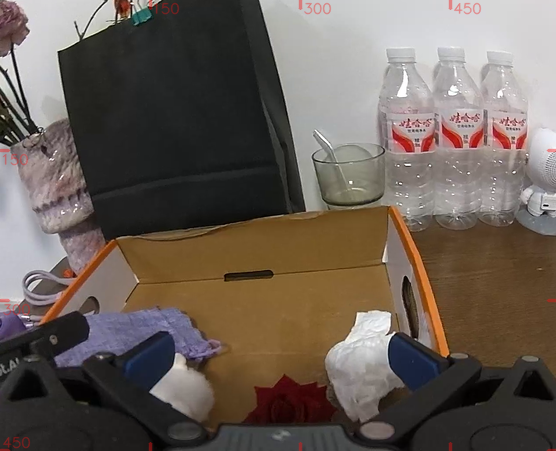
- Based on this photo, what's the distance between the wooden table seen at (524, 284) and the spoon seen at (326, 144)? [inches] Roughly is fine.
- 11 inches
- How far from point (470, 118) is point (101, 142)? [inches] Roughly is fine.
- 17 inches
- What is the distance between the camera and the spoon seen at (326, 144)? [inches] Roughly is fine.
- 16 inches
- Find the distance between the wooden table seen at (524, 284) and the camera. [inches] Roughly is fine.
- 10 inches
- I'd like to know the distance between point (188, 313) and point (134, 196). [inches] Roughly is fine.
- 6 inches
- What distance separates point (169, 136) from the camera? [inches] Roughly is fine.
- 13 inches
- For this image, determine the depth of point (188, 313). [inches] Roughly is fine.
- 13 inches
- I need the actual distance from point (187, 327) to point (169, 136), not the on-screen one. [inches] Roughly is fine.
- 8 inches
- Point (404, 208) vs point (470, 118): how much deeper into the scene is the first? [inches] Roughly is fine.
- 3 inches
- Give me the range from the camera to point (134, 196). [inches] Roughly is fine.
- 14 inches
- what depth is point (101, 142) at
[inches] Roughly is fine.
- 13 inches
